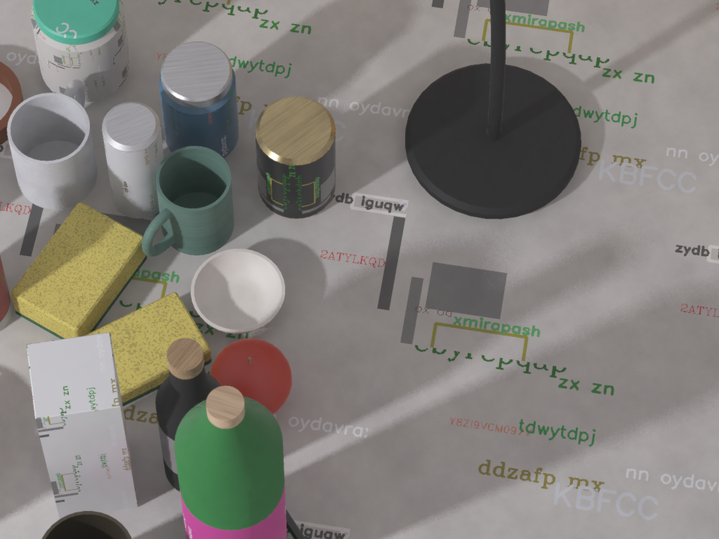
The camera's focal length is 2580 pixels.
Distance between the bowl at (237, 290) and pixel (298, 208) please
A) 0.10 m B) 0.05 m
A)
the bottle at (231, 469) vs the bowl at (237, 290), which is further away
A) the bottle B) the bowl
B)
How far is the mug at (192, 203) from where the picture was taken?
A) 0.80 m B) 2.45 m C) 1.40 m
B)
